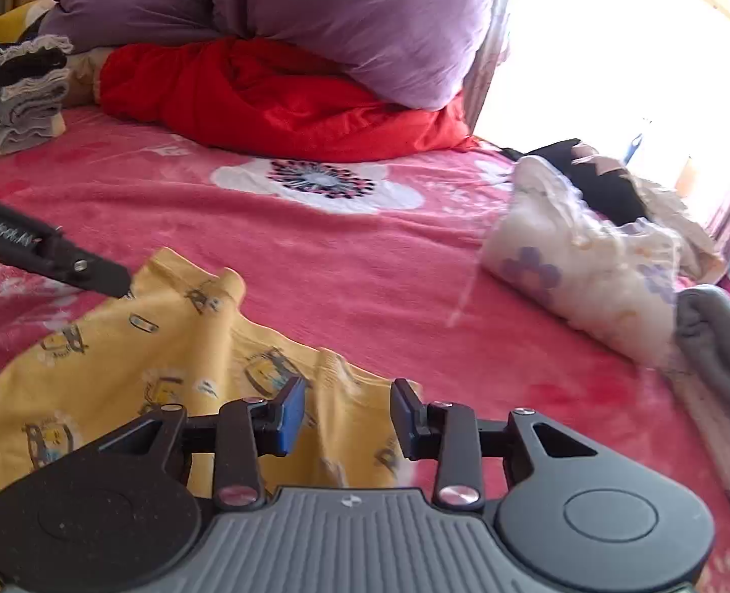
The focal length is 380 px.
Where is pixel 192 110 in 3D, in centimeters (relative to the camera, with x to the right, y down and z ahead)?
(-20.7, -22.7, 38.2)

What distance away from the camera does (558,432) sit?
0.074m

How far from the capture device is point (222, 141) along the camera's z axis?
0.390 metres

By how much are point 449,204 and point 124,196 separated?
359 mm

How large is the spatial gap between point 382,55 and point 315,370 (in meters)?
0.388

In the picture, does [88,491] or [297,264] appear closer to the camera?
[88,491]

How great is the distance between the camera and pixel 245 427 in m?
0.078

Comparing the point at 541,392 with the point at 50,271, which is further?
the point at 541,392

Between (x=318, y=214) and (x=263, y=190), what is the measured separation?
75 millimetres

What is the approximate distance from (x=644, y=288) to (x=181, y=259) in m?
0.367

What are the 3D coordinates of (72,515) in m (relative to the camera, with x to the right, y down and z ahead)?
(-0.048, 0.036, 0.040)

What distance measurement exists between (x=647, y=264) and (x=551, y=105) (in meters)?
2.932

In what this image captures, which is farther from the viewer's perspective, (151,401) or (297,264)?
(297,264)

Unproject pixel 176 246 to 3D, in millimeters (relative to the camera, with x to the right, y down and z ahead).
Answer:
(-135, -36, 245)

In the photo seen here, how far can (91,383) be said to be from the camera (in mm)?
151

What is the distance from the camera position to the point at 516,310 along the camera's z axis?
0.290m

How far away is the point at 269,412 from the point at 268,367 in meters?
0.097

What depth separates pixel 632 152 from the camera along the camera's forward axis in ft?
7.473

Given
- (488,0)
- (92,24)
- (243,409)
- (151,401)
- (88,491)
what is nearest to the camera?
(88,491)

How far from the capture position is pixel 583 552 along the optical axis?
4.2cm

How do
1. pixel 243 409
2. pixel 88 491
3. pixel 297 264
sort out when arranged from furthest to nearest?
pixel 297 264
pixel 243 409
pixel 88 491

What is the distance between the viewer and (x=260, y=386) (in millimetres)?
179

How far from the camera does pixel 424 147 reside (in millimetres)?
561
